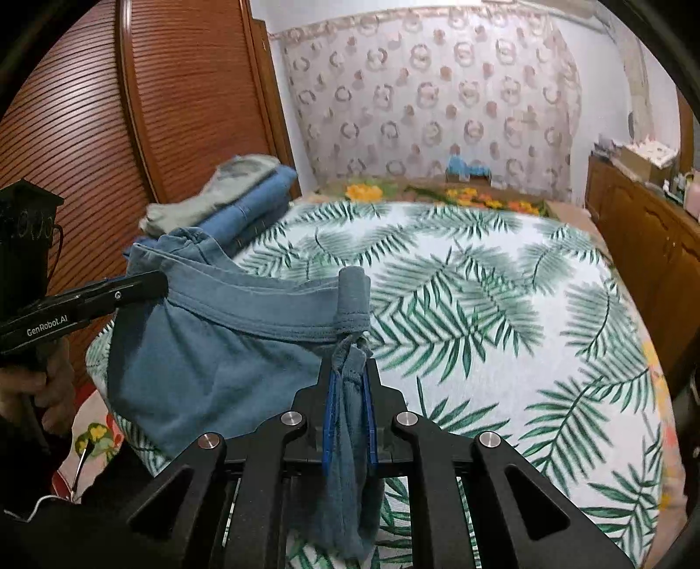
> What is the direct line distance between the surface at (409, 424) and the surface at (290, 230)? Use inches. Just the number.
15.6
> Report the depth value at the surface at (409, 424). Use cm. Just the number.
7.4
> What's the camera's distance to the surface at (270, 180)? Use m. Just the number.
0.419
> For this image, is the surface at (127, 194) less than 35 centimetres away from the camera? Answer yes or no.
no
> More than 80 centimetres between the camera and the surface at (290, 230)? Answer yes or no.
no
